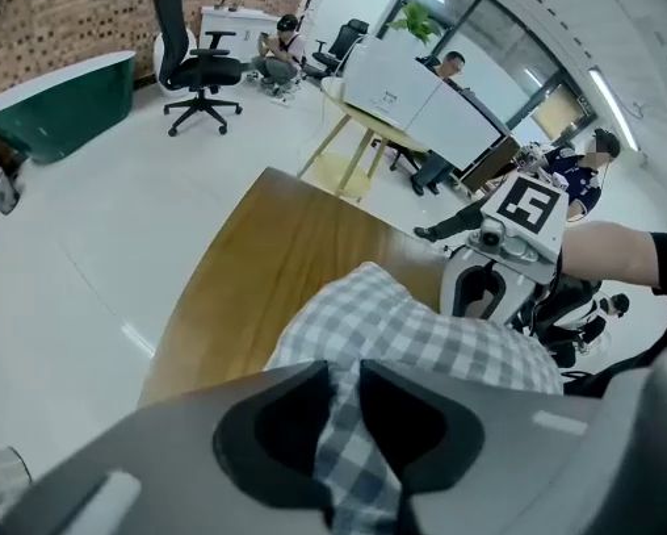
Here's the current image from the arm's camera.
Prompt: Figure out whether the spot at pixel (261, 105) or the spot at pixel (187, 191) is nearer the camera.
Response: The spot at pixel (187, 191).

Prompt: Does the gap between the lens and the spot at pixel (281, 86) exceed 1m?
Response: Yep.

Prompt: What's the camera depth reading for the spot at pixel (398, 92)?
Response: ~0.512m.

Prompt: Tell me which of the spot at pixel (254, 108) and the spot at pixel (407, 101) is more distant from the lens.
Response: The spot at pixel (254, 108).

Prompt: Is the spot at pixel (441, 117) more than 1m from where the picture was taken?
Response: Nope.

Prompt: distance from the spot at pixel (261, 105) to the spot at pixel (187, 191)?
Response: ~1.262m.

Prompt: How distant is the spot at pixel (398, 92) from the spot at pixel (281, 86)?
Response: ~2.030m.

